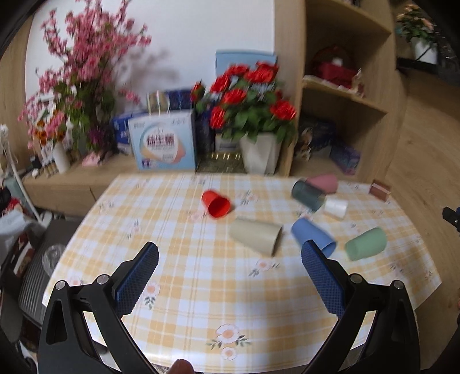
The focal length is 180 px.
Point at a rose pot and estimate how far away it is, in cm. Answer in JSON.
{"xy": [261, 156], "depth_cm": 61.7}
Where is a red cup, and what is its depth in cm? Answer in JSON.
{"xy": [218, 205], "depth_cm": 48.2}
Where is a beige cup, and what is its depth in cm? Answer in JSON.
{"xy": [258, 235], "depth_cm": 35.1}
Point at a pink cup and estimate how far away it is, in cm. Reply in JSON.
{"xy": [328, 182], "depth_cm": 52.4}
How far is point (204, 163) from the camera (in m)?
0.781
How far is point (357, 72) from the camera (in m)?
0.562
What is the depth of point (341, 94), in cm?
42.8
